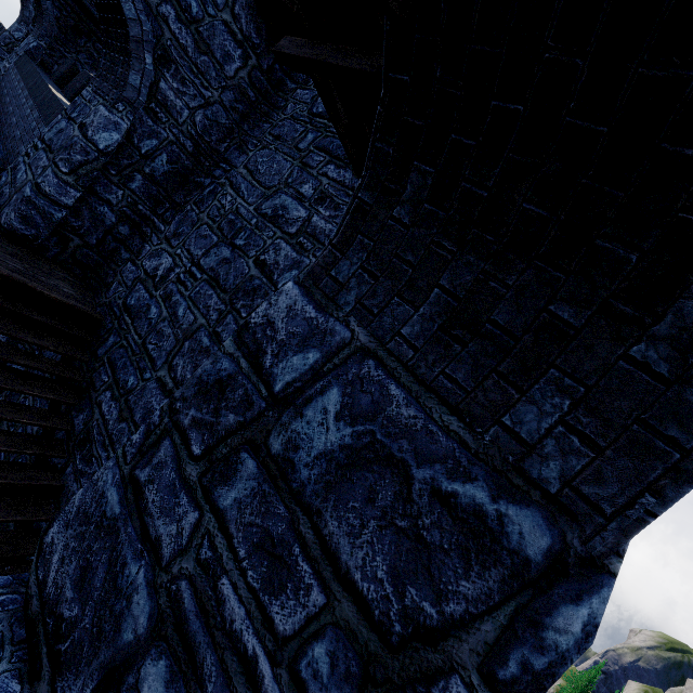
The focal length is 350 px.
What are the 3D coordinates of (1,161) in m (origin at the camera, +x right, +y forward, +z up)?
(-7.01, 7.05, 3.75)

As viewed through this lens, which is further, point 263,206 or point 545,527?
point 263,206

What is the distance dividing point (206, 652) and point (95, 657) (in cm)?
76

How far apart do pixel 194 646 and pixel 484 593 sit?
1426 mm

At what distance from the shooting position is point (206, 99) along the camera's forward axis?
252 inches

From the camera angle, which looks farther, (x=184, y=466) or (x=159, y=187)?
(x=159, y=187)

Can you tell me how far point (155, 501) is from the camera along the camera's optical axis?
2.14 metres

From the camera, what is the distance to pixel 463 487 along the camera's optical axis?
59.2 inches

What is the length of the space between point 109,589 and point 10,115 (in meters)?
12.4

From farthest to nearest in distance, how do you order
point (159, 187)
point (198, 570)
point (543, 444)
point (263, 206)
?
point (159, 187) → point (263, 206) → point (198, 570) → point (543, 444)

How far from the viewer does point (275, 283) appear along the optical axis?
4844mm

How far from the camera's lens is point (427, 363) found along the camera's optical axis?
178 cm

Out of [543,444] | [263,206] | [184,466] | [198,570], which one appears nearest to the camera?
[543,444]

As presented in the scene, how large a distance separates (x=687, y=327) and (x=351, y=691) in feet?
6.12

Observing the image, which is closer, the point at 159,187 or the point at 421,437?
the point at 421,437

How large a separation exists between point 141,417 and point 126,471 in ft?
9.49

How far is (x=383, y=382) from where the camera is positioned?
184 cm

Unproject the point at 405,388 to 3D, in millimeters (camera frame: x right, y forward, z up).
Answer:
(304, 1784, -215)

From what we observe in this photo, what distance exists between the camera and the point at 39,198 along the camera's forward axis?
5637mm

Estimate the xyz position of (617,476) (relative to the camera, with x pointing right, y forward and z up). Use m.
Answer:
(1.01, 1.29, -0.49)

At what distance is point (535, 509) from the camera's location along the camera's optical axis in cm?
137

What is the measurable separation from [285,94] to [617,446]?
798 cm

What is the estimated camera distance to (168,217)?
679 centimetres
